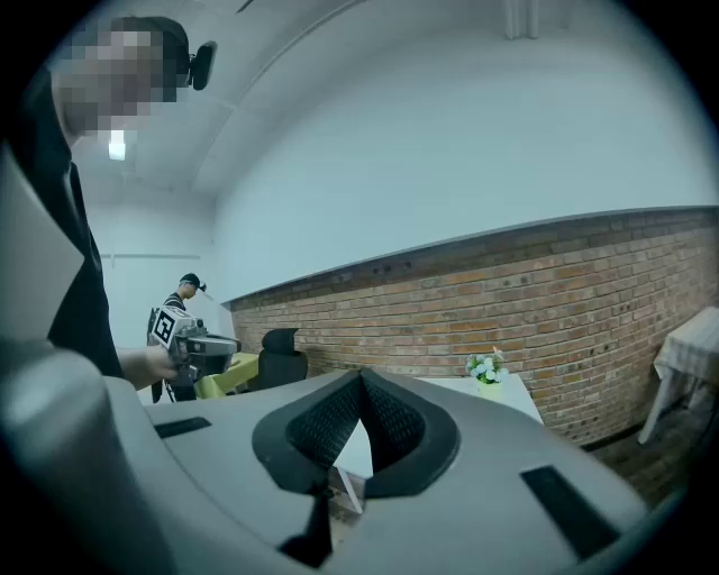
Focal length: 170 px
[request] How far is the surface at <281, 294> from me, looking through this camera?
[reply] 142.3 cm
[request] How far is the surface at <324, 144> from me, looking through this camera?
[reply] 93.4 cm
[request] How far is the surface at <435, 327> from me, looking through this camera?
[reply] 81.5 cm
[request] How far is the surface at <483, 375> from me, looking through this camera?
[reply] 52.8 cm
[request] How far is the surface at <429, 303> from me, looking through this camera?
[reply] 82.6 cm
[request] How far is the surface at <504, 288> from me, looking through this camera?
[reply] 64.3 cm
